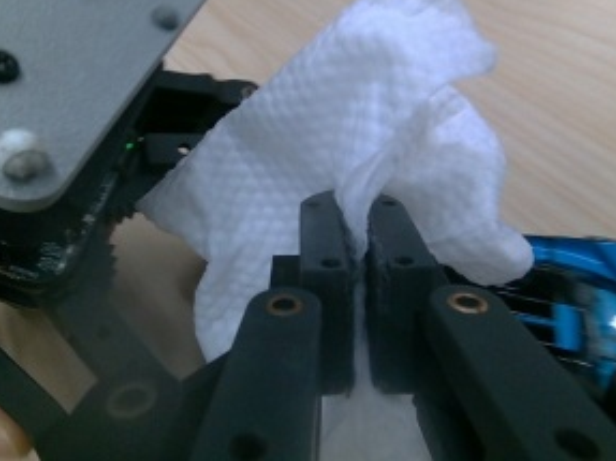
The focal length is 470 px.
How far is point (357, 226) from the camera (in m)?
0.092
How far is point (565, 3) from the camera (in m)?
0.225
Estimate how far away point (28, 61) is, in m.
0.064
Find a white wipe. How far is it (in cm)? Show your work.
Position in the image: (359, 125)
Endpoints: (141, 202), (477, 113)
Size in pixels = √((477 − 141)² + (202 − 113)²) = 348 px
Actual size ≈ 7.8 cm
Depth = focal length × actual size ÷ size in pixels = 470 × 7.8 ÷ 348 = 10.5 cm
